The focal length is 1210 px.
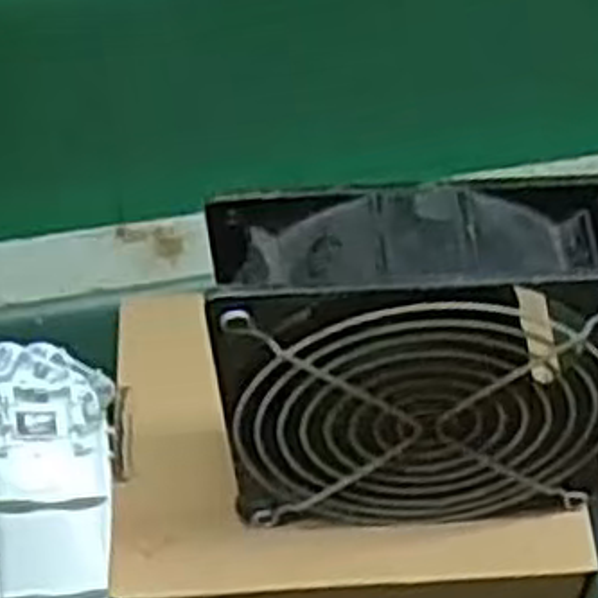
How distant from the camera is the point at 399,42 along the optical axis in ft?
2.34

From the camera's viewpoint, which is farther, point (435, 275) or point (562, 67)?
point (562, 67)

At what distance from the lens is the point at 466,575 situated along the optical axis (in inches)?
15.77

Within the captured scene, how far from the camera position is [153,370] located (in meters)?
0.44

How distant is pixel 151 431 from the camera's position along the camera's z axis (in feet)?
1.41

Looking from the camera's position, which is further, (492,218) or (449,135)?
(449,135)

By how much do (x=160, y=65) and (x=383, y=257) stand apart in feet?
1.23

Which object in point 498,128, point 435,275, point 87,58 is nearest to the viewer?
point 435,275

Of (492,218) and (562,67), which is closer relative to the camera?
(492,218)

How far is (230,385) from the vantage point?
348 mm

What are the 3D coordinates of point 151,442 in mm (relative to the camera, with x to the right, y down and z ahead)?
(-51, 50, 425)

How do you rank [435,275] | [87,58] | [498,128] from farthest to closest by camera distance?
[498,128] → [87,58] → [435,275]

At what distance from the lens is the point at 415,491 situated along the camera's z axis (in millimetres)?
391

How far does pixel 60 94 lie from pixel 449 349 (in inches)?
14.67

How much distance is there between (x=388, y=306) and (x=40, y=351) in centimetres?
21.2

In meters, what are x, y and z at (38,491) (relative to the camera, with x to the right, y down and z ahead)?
(-0.094, 0.070, 0.443)

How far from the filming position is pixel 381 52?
2.319ft

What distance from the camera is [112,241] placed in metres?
0.55

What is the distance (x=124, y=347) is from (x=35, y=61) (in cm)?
25.8

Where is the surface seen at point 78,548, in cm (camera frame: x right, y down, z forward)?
(-8.0, 9.1, 44.1)

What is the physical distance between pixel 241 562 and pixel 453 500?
74 millimetres

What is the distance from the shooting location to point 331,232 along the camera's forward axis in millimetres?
340

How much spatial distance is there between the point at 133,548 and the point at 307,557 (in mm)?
58
